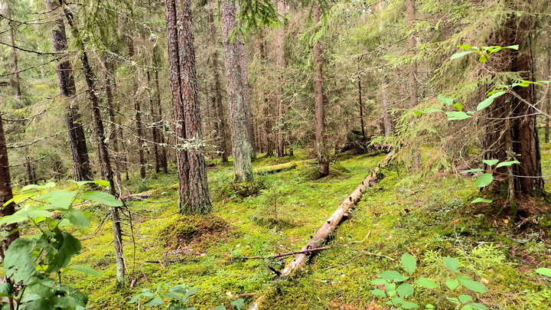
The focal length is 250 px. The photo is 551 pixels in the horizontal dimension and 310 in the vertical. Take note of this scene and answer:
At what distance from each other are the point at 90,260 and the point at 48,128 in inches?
297

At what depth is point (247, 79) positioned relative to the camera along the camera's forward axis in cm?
1542

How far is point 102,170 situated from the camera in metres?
3.29

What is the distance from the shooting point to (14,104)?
50.5 feet

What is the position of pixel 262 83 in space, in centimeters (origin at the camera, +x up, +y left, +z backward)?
(405, 75, -1430)

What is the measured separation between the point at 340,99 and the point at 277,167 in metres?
4.23

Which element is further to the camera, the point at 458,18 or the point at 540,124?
the point at 540,124

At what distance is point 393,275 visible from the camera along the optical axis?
1.52 metres

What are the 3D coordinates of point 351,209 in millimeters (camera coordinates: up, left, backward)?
(-1282, -1796, -5988)

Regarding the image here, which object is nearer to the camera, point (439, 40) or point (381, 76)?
point (439, 40)

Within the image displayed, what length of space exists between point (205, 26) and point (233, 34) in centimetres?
1295

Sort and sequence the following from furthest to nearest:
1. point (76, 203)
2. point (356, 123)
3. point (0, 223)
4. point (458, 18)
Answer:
point (356, 123) > point (458, 18) > point (76, 203) > point (0, 223)

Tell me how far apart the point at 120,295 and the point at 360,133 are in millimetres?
13391

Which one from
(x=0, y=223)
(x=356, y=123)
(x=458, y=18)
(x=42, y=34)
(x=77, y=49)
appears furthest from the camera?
(x=356, y=123)

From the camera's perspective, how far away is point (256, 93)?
1628 cm

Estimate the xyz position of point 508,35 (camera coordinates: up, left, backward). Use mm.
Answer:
(1701, -3320, -3617)

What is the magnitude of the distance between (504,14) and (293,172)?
855 centimetres

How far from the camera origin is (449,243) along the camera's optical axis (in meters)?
3.59

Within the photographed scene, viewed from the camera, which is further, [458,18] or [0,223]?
[458,18]

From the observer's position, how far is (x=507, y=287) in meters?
2.69

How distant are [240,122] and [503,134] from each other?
6.68 meters

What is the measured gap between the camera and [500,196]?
4.00m

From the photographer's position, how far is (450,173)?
4.11m
